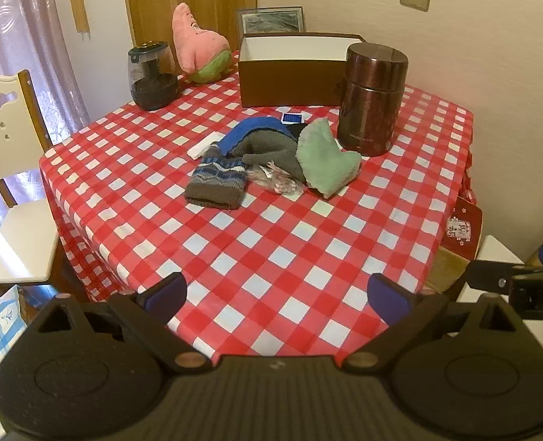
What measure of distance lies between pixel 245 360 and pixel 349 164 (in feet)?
1.450

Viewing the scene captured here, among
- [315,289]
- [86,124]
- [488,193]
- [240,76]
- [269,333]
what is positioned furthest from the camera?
[86,124]

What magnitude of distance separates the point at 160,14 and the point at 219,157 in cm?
51.6

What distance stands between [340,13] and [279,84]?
1.336 ft

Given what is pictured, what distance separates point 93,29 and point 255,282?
38.94 inches

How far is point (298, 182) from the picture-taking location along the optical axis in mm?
467

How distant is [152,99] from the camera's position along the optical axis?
0.638m

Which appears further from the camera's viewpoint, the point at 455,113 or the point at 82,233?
the point at 455,113

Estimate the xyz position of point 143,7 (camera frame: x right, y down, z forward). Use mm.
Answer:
(-340, -548, 565)

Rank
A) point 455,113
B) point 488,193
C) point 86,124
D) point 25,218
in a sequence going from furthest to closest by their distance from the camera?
point 86,124
point 25,218
point 488,193
point 455,113

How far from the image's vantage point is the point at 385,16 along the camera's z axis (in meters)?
0.650

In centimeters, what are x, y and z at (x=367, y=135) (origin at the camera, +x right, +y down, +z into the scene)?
(17.2, -15.1, 49.2)

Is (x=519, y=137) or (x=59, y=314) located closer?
(x=59, y=314)

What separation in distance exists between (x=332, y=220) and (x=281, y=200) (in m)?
0.086

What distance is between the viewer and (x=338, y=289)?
0.356 meters

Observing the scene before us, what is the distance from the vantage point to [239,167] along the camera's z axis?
1.548 ft

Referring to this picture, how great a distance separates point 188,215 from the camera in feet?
1.438

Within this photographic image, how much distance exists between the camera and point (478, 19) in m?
0.483

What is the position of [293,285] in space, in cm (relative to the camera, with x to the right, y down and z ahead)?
(2.8, 8.1, 36.3)

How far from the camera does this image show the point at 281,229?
0.422 m

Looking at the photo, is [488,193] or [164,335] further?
[488,193]

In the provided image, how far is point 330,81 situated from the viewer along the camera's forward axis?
59.6 cm

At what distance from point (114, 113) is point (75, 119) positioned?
0.913m
